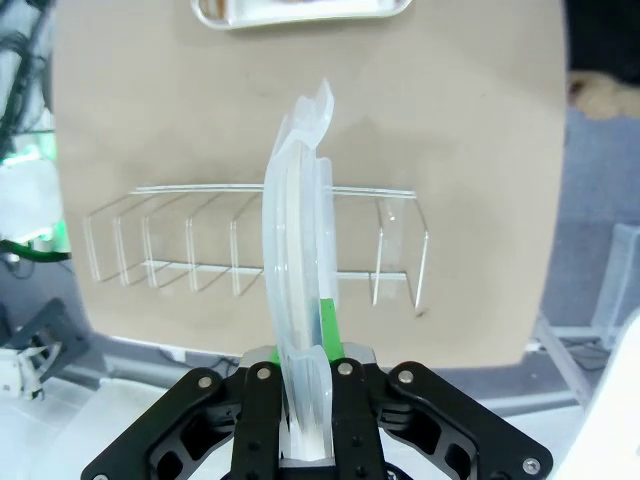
the spot at pixel (341, 193) depth from viewpoint: 34.7 centimetres
the spot at pixel (620, 159) depth from viewpoint: 105.9 centimetres
the spot at pixel (245, 144) depth from viewpoint: 34.7 centimetres
